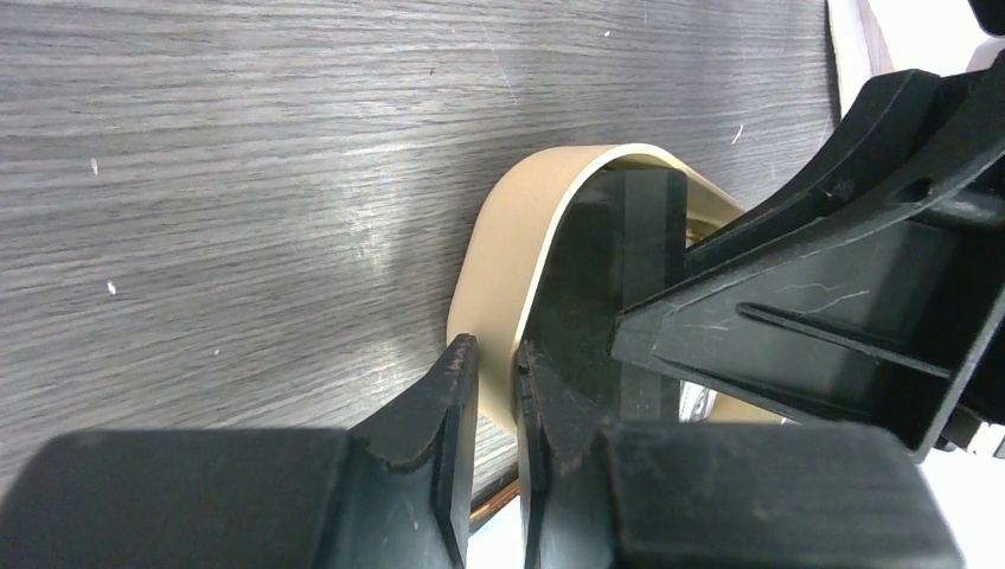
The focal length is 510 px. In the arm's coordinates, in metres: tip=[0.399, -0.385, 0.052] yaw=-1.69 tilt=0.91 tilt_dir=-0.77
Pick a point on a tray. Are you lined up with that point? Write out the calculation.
Tray: at (510, 237)
Where the gripper would land if it went straight down: (493, 349)
Error right in the picture ≈ 0.003 m
Error up in the picture ≈ 0.033 m
Picture right, in the arm's axes = (cos(yaw), sin(yaw)) = (cos(-1.69), sin(-1.69)) = (-0.119, -0.993)
Picture up, in the arm's axes = (-sin(yaw), cos(yaw)) = (0.993, -0.119)
Move = error right · picture right + error up · picture up = 0.003 · (-0.119, -0.993) + 0.033 · (0.993, -0.119) = (0.032, -0.007) m
Goal = tip + move = (0.399, -0.385) + (0.032, -0.007) = (0.431, -0.392) m
Distance to move = √(0.032² + (-0.007)²) = 0.033 m
Lined up (within 0.02 m)? 0.033 ≥ 0.02, so no
